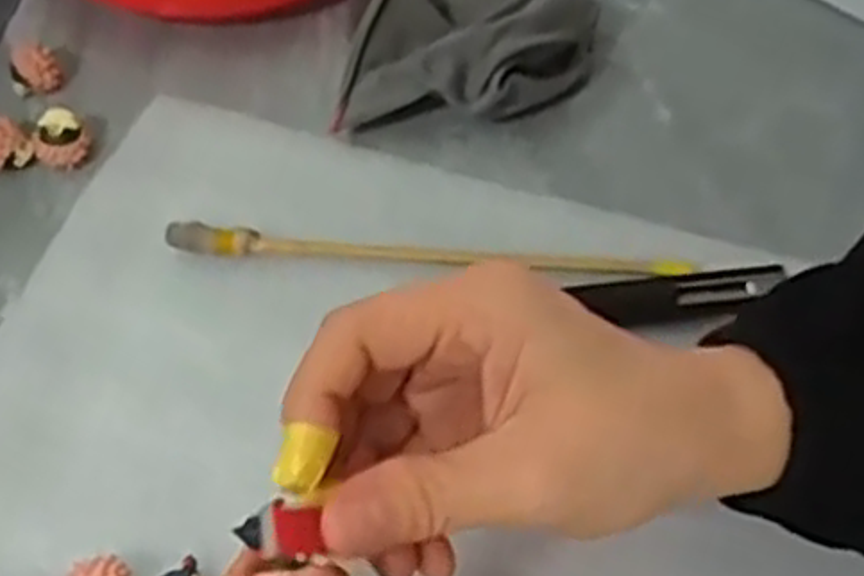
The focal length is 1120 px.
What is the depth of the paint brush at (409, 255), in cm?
39.5
